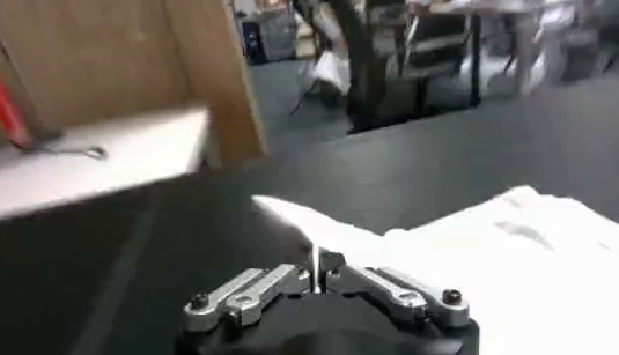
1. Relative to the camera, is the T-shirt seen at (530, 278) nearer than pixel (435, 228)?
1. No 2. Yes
2. Yes
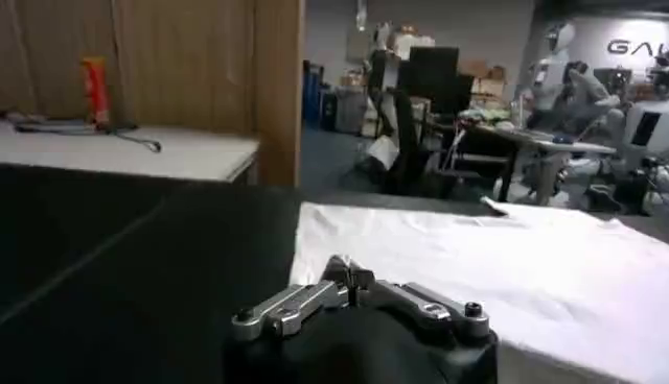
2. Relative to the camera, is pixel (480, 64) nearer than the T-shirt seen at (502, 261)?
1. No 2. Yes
1. No
